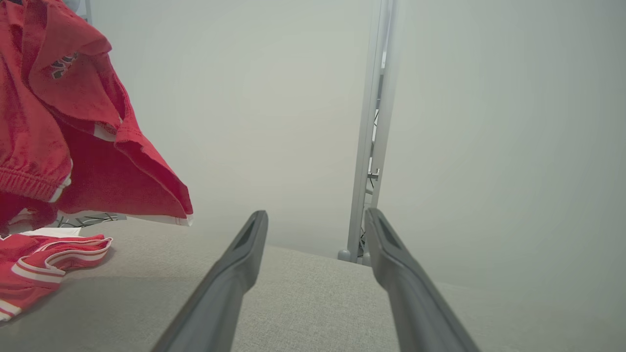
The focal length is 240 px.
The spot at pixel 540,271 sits 0.560 metres from the camera.
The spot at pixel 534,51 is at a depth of 0.491 metres.
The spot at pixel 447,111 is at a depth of 0.567 metres.
